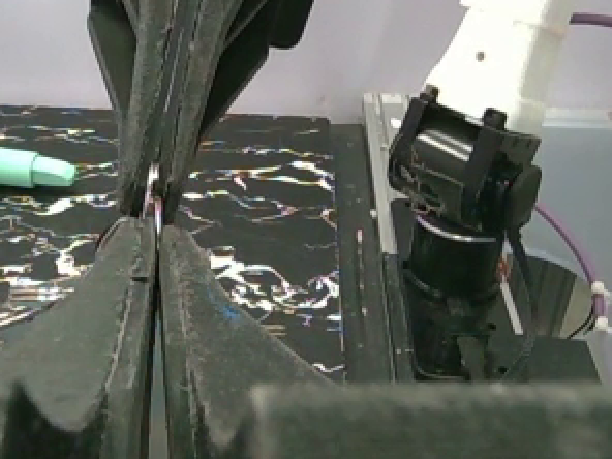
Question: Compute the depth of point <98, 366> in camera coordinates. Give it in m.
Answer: 0.082 m.

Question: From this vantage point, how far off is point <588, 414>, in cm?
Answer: 3.7 cm.

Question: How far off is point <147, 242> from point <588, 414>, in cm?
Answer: 10.5 cm.

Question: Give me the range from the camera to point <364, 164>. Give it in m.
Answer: 0.766 m.

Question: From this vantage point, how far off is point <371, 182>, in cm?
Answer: 74.0 cm.

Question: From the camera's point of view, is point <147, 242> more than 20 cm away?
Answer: No.

